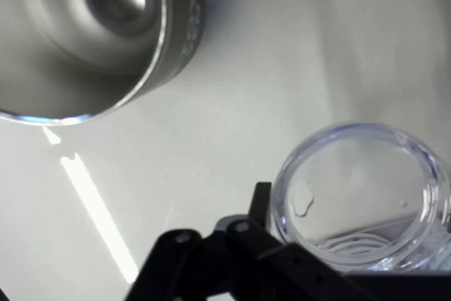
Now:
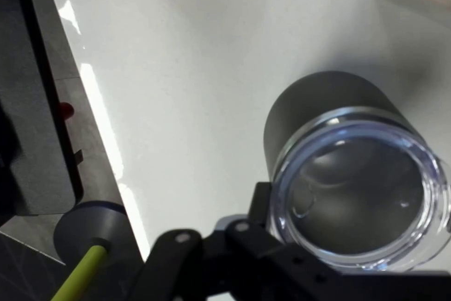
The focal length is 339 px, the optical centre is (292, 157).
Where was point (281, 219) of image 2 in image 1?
moved
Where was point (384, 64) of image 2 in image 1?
out of view
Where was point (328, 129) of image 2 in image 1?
moved
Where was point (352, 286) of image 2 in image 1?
on the gripper
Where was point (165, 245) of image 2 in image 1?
on the gripper
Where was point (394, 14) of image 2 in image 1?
out of view
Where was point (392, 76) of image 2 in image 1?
out of view
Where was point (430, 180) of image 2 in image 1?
moved
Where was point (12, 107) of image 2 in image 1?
out of view
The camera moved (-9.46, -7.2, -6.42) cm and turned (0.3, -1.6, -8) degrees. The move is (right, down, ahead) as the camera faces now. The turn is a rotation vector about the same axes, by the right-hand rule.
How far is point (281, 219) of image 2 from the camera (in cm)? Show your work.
Same point in image 1: it moved, so can't triangulate
Depth ~ 15.2 cm
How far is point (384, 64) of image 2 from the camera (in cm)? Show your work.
Same point in image 1: out of view, so can't triangulate
Depth ~ 25.0 cm
